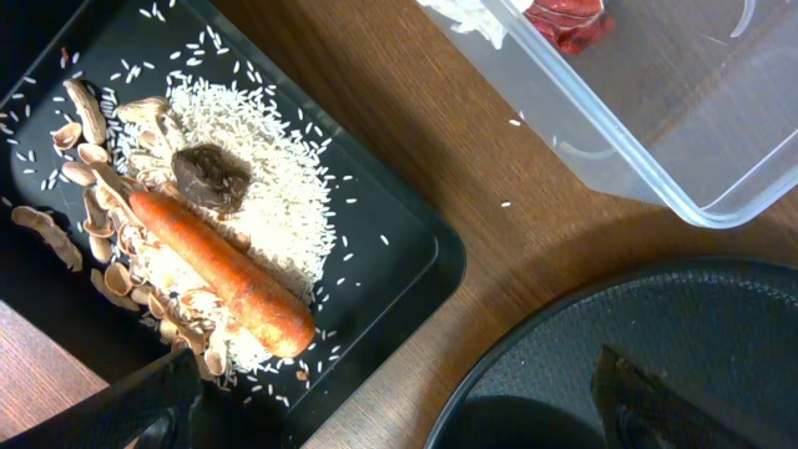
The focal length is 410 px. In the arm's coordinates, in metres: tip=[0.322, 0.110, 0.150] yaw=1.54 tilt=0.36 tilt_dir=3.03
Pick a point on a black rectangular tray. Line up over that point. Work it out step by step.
Black rectangular tray: at (403, 275)
Spot straight below the gripper: (391, 256)
Gap right in the image ≈ 0.007 m
Gap up in the image ≈ -0.012 m
Image right, in the arm's axes = (cos(yaw), sin(yaw)) = (cos(1.54), sin(1.54)) = (0.031, 1.000)
Image up, in the arm's axes = (-sin(yaw), cos(yaw)) = (-1.000, 0.031)
Move = gap right * image right + gap up * image up = 0.007 * (0.031, 1.000) + (-0.012) * (-1.000, 0.031) = (0.012, 0.007) m
Target = tip + move = (0.322, 0.110) + (0.012, 0.007) = (0.334, 0.117) m
Length of the move = sqrt(0.012^2 + 0.007^2) = 0.014 m
Already lined up (within 0.02 m)? 0.014 < 0.02, so yes
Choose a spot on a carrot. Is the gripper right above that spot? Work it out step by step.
Carrot: at (269, 312)
Spot straight below the gripper: (391, 256)
Gap right in the image ≈ -0.066 m
Gap up in the image ≈ -0.027 m
Image right, in the arm's axes = (cos(yaw), sin(yaw)) = (cos(1.54), sin(1.54)) = (0.031, 1.000)
Image up, in the arm's axes = (-sin(yaw), cos(yaw)) = (-1.000, 0.031)
Move = gap right * image right + gap up * image up = -0.066 * (0.031, 1.000) + (-0.027) * (-1.000, 0.031) = (0.025, -0.067) m
Target = tip + move = (0.322, 0.110) + (0.025, -0.067) = (0.347, 0.043) m
Length of the move = sqrt(0.025^2 + (-0.067)^2) = 0.072 m
Lined up (within 0.02 m)? 0.072 >= 0.02, so no
